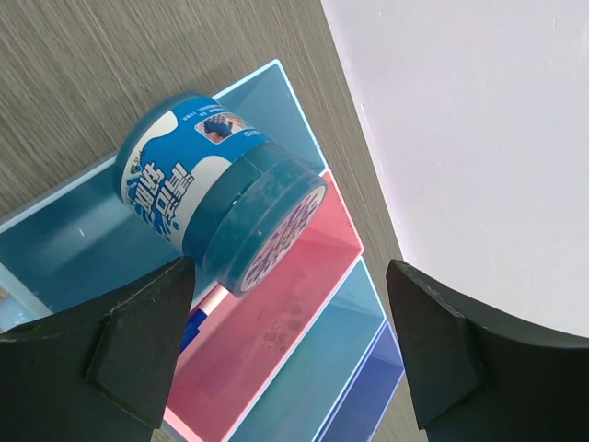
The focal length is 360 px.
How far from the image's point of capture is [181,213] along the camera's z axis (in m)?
0.13

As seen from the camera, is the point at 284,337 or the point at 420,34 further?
the point at 420,34

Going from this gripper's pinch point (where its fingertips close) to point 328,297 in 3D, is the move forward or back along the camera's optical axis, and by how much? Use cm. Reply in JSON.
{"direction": "forward", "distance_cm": 9.7}

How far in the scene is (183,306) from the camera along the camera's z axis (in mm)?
134

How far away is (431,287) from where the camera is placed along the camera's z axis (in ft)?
0.34

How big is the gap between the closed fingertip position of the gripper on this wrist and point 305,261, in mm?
137

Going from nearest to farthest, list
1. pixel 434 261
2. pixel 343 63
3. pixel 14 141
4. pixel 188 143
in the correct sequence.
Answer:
pixel 188 143 → pixel 14 141 → pixel 343 63 → pixel 434 261

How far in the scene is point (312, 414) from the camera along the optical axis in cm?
26.0

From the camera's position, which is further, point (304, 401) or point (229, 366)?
point (304, 401)

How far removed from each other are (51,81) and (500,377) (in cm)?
22.7

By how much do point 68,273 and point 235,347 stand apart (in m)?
0.11

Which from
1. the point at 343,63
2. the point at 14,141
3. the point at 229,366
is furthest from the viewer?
the point at 343,63

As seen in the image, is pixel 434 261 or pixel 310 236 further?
pixel 434 261

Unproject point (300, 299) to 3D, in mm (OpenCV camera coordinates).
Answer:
(3, 56, 254)

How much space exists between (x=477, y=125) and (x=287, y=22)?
0.19 m

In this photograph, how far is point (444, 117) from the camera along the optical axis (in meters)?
0.34

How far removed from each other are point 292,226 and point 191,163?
0.145 feet

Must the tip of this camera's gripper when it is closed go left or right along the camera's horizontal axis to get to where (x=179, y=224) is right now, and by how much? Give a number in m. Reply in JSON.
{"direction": "left", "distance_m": 0.040}

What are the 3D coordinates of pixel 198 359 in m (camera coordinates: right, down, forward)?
(-0.067, 0.095, 0.246)

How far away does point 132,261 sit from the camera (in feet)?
0.72

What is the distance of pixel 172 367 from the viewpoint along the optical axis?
0.403 feet

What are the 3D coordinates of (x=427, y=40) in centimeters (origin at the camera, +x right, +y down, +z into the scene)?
(11.2, -15.4, 30.5)

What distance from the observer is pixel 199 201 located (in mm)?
128

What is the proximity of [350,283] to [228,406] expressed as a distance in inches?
5.48

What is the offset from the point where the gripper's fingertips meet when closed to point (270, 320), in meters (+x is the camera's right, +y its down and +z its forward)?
(-0.015, 0.051, 0.099)

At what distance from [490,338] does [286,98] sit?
0.18 m

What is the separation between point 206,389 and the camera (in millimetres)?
222
